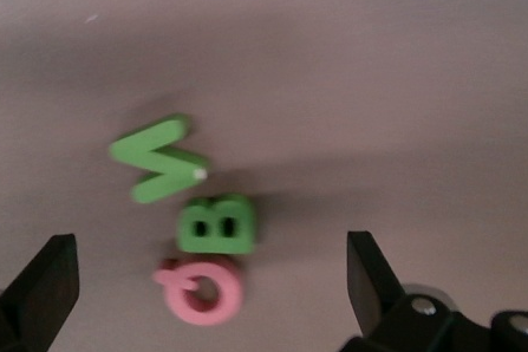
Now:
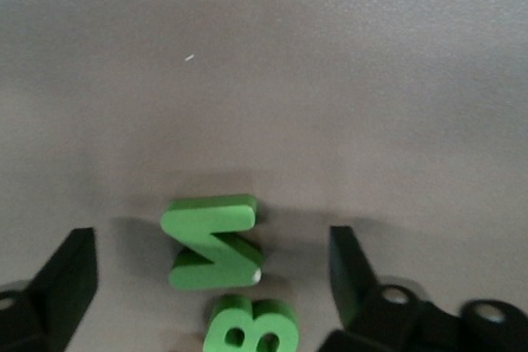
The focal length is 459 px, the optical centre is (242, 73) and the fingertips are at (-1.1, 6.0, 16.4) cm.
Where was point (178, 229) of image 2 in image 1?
[124, 154]
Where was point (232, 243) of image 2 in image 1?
[172, 154]
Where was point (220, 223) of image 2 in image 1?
[156, 140]
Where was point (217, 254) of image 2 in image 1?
[164, 166]
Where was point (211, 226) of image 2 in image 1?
[150, 144]
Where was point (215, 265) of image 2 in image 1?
[166, 175]
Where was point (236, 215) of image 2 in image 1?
[167, 130]
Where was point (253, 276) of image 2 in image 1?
[195, 174]
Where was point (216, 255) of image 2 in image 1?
[163, 167]
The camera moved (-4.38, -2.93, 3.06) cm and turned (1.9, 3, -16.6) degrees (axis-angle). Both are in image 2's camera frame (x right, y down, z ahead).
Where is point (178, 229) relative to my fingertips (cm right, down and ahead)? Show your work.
Match in image 1: (124, 154)
Lens distortion: small
With the camera's turn undone = (124, 154) rotated by (-1.9, -3, 16.6) degrees = (77, 130)
Parallax in x = 77 - 178 = -101 px
Pixels from centre = 77 - 242 = -165 px
Depth = (focal length · move right - pixels from centre · move ahead) / parallax = (459 · (-4.38) - (-165) · 3.06) / (-101) = (-2010.42 - (-504.9)) / (-101) = -1505.52 / (-101) = 14.9 cm
Right of the camera = (x - centre x) · depth / focal length = (178 - 242) · 14.9 / 459 = -2.1 cm
Down from the camera = (y - centre y) · depth / focal length = (229 - 73) · 14.9 / 459 = 5.1 cm
Offset = (right, down, depth) - fingertips = (-2.1, 5.1, 14.9) - (-1.1, 6.0, 16.4) = (-1.0, -0.9, -1.5) cm
Between the fingers? maybe
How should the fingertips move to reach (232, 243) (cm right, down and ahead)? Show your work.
Match in image 1: (172, 154)
Lens distortion: small
With the camera's turn undone = (172, 154) rotated by (-1.9, -3, 16.6) degrees = (124, 143)
Parallax in x = 124 - 232 = -108 px
Pixels from centre = 124 - 242 = -118 px
Depth = (focal length · move right - pixels from centre · move ahead) / parallax = (459 · (-4.38) - (-118) · 3.06) / (-108) = (-2010.42 - (-361.08)) / (-108) = -1649.34 / (-108) = 15.3 cm
Right of the camera = (x - centre x) · depth / focal length = (232 - 242) · 15.3 / 459 = -0.3 cm
Down from the camera = (y - centre y) · depth / focal length = (243 - 73) · 15.3 / 459 = 5.7 cm
Offset = (right, down, depth) - fingertips = (-0.3, 5.7, 15.3) - (-1.1, 6.0, 16.4) = (0.8, -0.3, -1.1) cm
Between the fingers? yes
